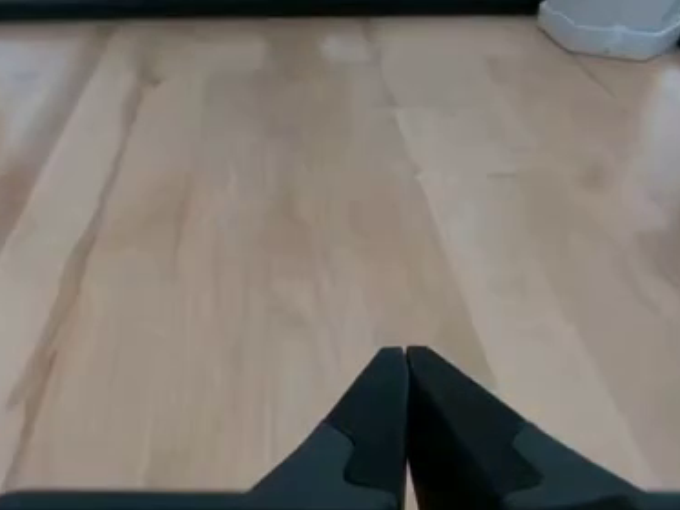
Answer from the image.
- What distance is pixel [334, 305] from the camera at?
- 27.8 centimetres
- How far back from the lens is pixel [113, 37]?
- 53.3 centimetres
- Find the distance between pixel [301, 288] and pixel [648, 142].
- 27.6 centimetres
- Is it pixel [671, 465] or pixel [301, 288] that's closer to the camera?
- Pixel [671, 465]
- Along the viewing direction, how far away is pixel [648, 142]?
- 40.5 centimetres
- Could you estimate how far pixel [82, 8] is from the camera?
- 56.5 centimetres
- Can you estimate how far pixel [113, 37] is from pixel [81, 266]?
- 32.0 centimetres
